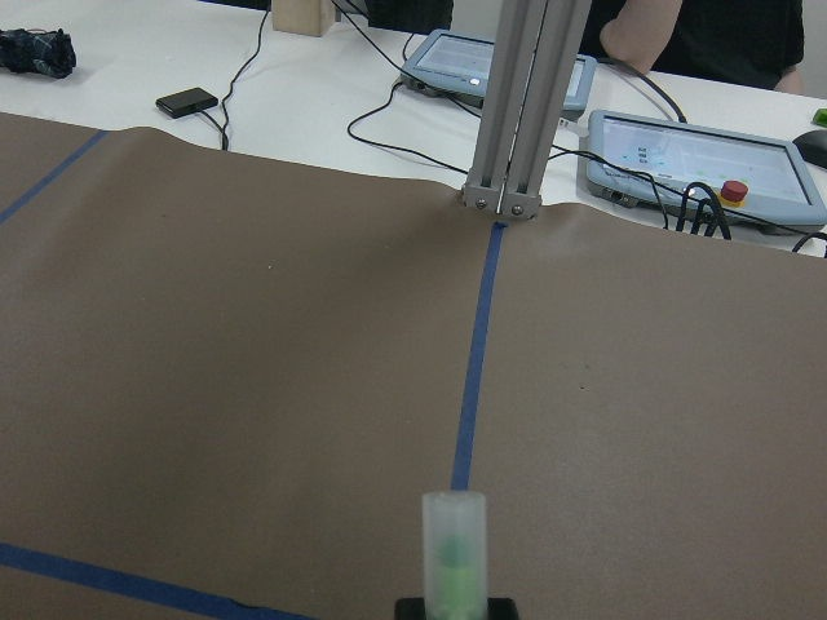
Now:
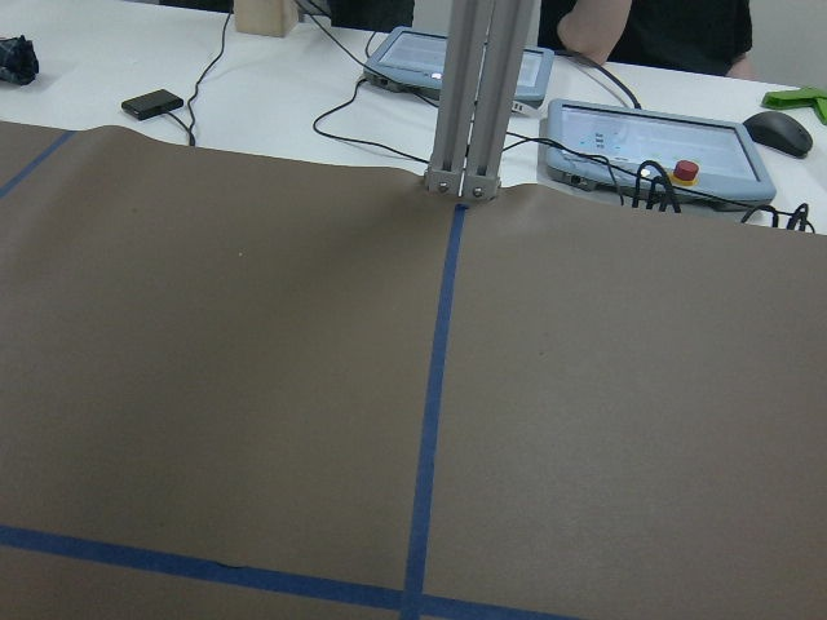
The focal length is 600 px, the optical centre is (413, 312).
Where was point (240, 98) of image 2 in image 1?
[275, 99]
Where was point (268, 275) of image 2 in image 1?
[297, 290]
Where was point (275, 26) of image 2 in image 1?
[313, 25]
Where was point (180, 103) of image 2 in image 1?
[214, 102]
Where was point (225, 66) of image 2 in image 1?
[261, 65]
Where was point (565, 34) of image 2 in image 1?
[608, 41]
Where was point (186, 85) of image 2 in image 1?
[221, 84]
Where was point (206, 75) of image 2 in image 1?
[241, 74]
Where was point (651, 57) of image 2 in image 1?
[697, 68]
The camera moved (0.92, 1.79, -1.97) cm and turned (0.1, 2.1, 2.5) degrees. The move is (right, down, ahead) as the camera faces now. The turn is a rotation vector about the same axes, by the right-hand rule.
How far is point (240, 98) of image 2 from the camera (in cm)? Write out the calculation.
In image 1: (275, 99)
Lens distortion: small
With the camera's turn undone = (275, 99) rotated by (-0.1, -2.1, -2.5) degrees = (242, 105)
Parallax in y = 105 - 98 = 7 px, too small to triangulate
Depth by eye ≈ 92.4 cm
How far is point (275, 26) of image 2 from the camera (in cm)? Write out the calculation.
In image 1: (313, 25)
Lens distortion: small
With the camera's turn undone = (313, 25) rotated by (-0.1, -2.1, -2.5) degrees = (278, 29)
Parallax in x = 278 - 275 = 3 px, too small to triangulate
Depth by eye ≈ 109.9 cm
